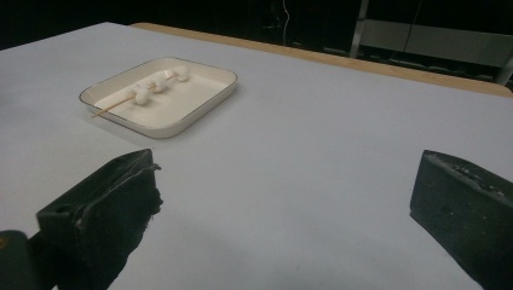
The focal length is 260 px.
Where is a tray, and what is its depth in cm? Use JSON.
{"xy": [177, 105], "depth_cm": 31.8}
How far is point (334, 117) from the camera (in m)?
0.30
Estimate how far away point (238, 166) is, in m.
0.24
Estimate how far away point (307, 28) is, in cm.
173.7
